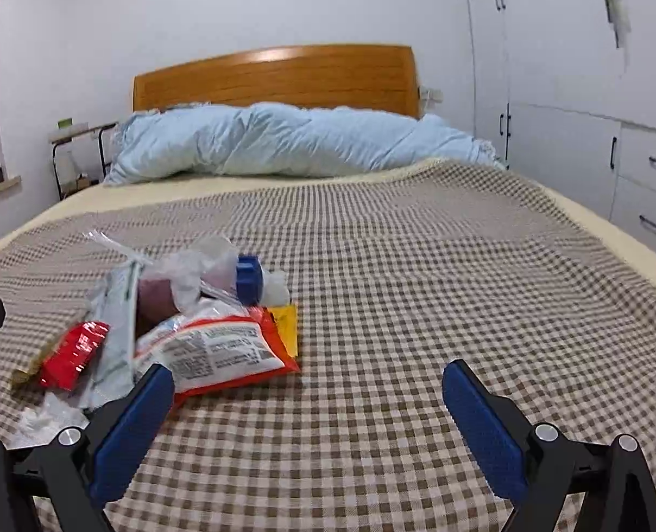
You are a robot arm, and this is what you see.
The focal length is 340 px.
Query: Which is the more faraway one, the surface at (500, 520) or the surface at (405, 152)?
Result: The surface at (405, 152).
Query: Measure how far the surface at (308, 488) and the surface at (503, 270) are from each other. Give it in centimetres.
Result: Around 35.8 cm.
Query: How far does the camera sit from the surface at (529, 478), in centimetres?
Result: Around 5.5 cm.
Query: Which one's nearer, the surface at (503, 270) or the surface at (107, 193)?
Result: The surface at (503, 270).
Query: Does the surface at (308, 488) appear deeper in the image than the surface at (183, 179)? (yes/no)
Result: No.
